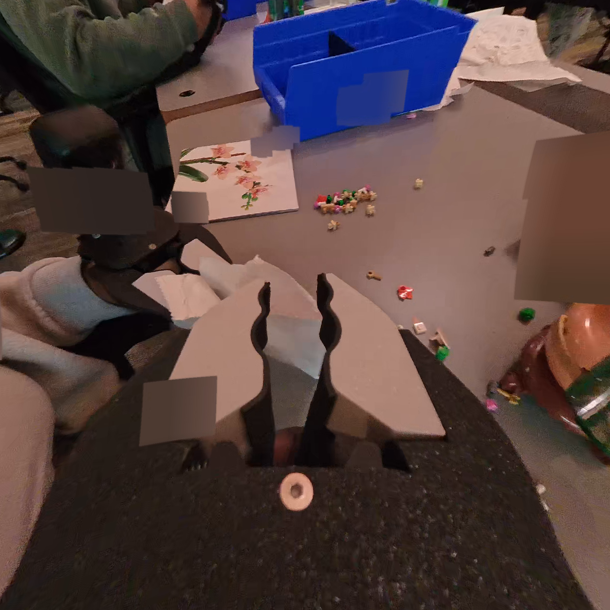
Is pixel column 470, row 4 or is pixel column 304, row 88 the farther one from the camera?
Pixel column 470, row 4

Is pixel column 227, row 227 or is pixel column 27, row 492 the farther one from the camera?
Pixel column 227, row 227

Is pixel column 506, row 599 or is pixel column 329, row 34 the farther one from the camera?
Pixel column 329, row 34

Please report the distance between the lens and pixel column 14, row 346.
Roughly 21 cm

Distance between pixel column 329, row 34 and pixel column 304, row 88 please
Roughly 22 cm

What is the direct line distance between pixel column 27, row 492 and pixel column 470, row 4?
Roughly 283 cm

